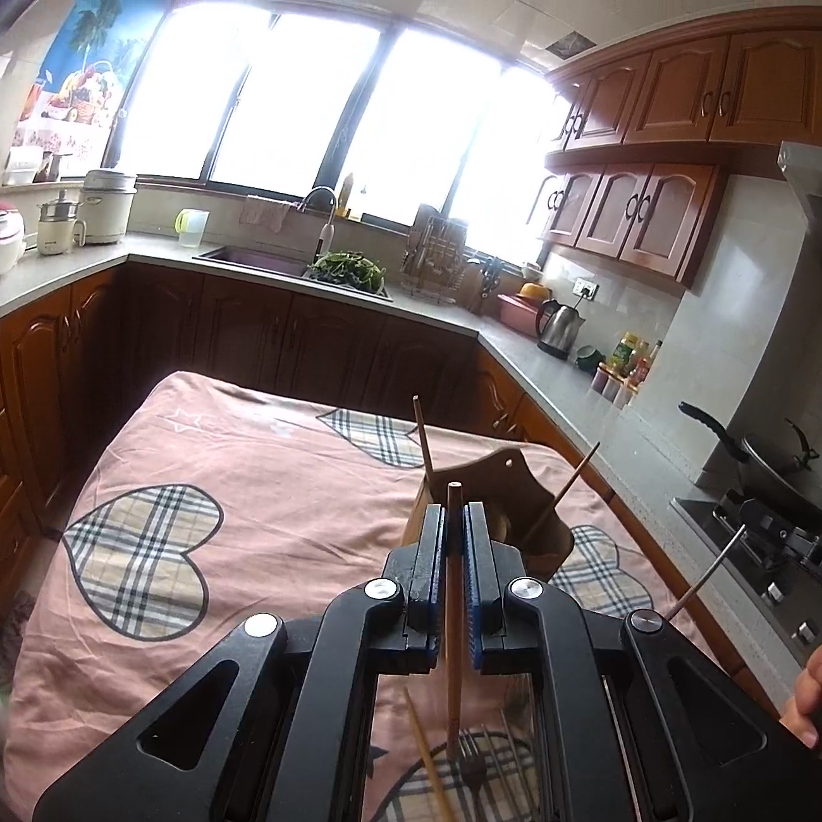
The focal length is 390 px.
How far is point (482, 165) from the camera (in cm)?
186.2
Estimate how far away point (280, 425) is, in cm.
57.3
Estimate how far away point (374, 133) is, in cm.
163.9
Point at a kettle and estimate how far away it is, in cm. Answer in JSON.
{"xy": [558, 324], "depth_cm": 161.0}
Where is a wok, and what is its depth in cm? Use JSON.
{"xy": [783, 480], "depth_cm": 52.9}
